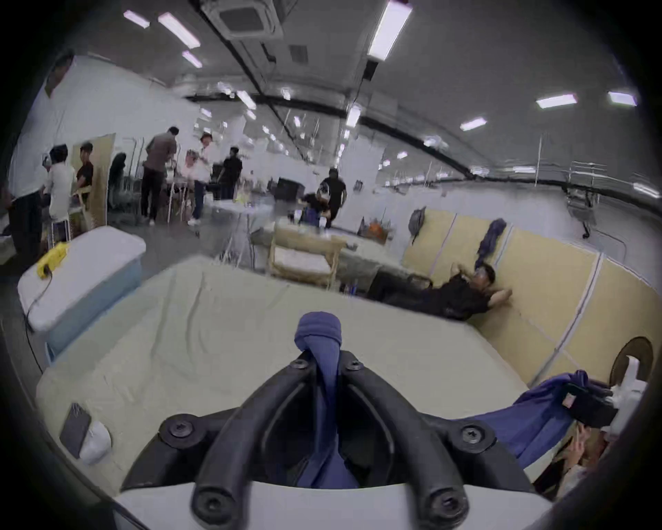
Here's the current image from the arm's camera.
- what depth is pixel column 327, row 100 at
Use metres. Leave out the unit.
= 4.785
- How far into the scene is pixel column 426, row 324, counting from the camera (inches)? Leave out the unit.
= 42.5
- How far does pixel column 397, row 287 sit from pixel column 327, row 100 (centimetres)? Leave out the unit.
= 633.3
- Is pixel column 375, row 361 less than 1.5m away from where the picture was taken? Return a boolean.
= True
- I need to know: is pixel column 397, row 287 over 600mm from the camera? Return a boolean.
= True
